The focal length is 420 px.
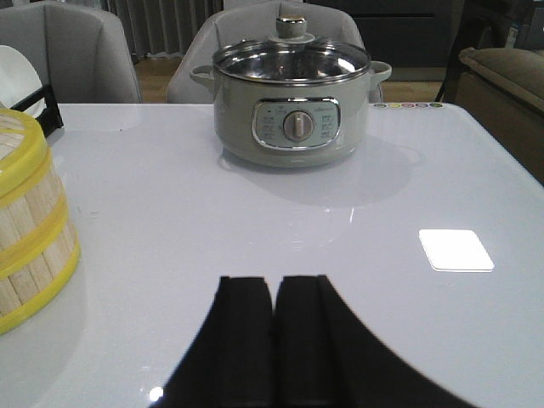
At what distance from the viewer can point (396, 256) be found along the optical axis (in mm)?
468

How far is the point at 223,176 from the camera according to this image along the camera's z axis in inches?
24.53

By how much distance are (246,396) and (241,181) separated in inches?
21.35

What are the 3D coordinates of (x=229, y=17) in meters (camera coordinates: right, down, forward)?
(-0.092, -0.407, 0.969)

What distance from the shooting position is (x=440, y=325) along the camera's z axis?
38.9 centimetres

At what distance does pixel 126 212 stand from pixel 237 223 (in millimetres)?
149

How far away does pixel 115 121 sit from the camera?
79.2cm

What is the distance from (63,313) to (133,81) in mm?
619

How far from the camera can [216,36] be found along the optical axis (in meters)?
0.960

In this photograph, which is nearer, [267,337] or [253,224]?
[267,337]

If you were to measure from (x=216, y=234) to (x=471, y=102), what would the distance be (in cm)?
137.6

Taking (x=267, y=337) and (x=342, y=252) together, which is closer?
(x=267, y=337)

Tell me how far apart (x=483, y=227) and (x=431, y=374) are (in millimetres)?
237

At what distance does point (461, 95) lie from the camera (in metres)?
1.622

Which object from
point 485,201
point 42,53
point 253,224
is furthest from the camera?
point 42,53

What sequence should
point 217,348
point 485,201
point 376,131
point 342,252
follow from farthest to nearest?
point 376,131 → point 485,201 → point 342,252 → point 217,348

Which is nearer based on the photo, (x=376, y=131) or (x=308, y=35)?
(x=308, y=35)

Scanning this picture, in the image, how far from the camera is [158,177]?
0.622 m

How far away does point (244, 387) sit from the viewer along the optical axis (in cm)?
7.4

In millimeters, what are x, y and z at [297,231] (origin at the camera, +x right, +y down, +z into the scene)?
(34, 45, 505)

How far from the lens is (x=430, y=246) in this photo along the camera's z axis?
0.484 m

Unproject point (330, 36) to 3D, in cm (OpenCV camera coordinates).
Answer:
(13.8, -35.6, 95.2)

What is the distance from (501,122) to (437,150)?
839mm
